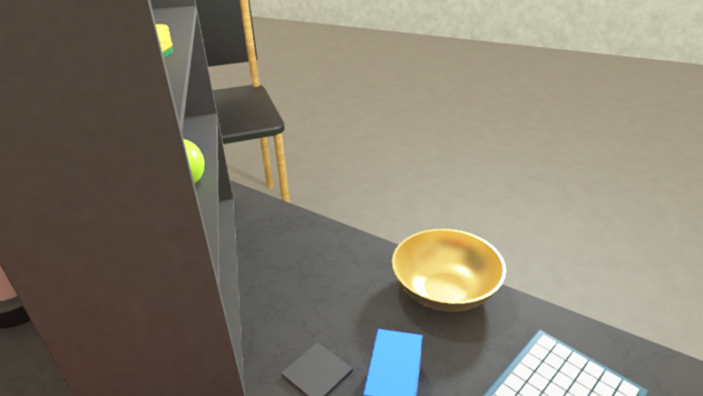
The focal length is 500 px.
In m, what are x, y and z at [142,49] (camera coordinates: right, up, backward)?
(-0.139, 0.099, -0.336)

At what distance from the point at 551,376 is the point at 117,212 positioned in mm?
475

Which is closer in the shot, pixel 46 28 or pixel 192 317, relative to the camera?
pixel 46 28

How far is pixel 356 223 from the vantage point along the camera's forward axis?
1.93 m

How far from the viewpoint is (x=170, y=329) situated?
473 millimetres

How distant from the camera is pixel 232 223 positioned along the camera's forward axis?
823 millimetres

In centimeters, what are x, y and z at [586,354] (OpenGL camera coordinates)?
(28.4, -18.9, -59.3)

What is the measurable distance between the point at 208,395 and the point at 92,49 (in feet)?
1.22

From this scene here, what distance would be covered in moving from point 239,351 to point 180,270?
0.20 meters

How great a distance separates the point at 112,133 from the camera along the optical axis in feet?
1.19

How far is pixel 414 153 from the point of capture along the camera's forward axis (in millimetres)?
2387

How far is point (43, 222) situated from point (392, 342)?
356mm

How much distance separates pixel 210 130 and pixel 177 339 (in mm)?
357

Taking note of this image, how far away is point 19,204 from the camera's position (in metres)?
0.37

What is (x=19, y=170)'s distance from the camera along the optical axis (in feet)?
1.18

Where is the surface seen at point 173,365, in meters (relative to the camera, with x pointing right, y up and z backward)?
(-0.178, -0.168, -0.499)

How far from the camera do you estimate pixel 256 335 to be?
634 millimetres

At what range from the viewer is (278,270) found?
29.02 inches

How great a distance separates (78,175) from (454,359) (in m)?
0.45
